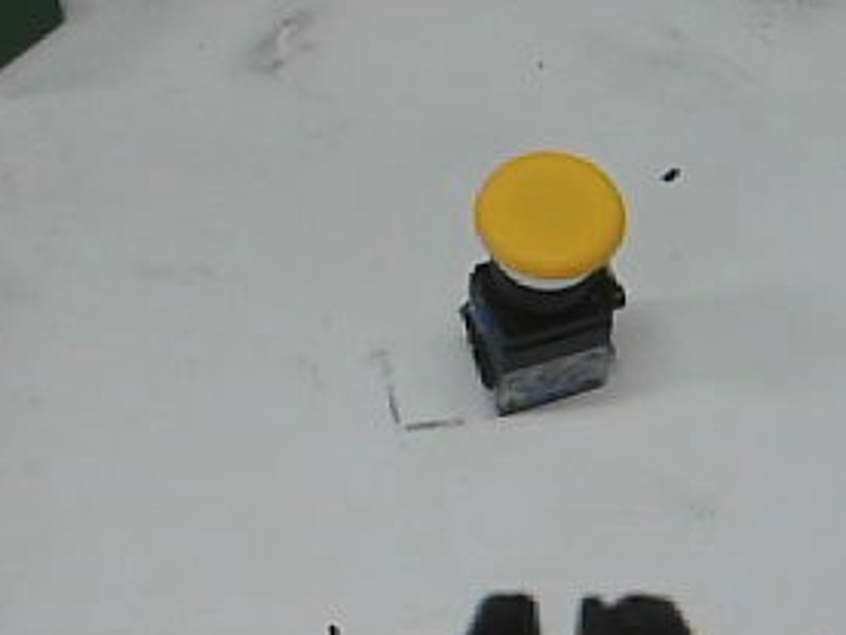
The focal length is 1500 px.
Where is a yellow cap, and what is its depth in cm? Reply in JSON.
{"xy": [547, 203], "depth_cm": 37.5}
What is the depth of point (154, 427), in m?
0.42
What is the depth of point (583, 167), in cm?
38.2
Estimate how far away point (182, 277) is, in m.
0.44
